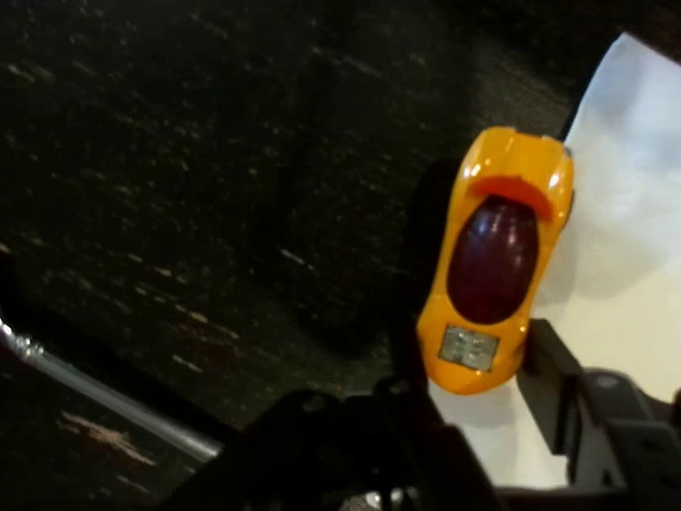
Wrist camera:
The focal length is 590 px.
Operator: Pulling the orange-yellow toy car to centre it in the picture: is the trailing edge its right or left side?
Robot: right
Operator: In a 1x2 grid whose cells are indexed by decreasing x, which cell contains the orange-yellow toy car, column 0 or column 1?
Robot: column 0
